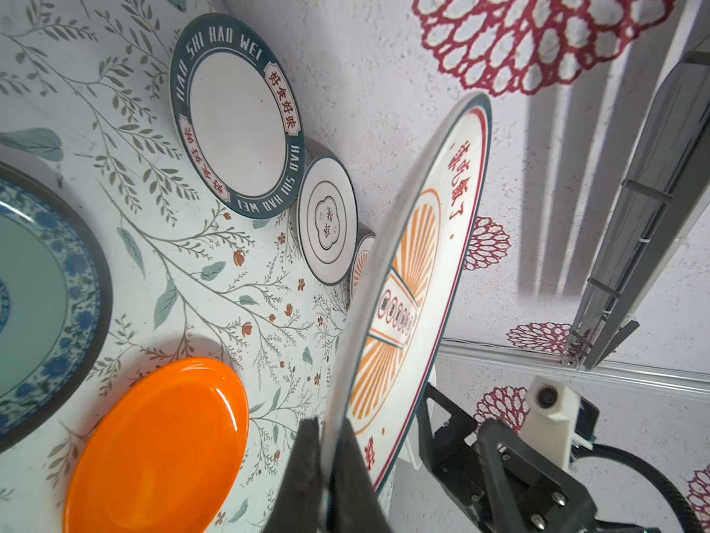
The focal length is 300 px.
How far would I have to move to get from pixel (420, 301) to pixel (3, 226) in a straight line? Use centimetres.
About 24.6 cm.
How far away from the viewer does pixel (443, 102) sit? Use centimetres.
Looks like 36.0 cm.
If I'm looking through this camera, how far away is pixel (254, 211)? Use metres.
Its depth is about 0.307 m.
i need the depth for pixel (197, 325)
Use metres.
Its depth is about 0.265 m.
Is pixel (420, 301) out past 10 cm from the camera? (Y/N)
Y
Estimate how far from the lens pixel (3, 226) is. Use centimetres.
14.6 cm from the camera.
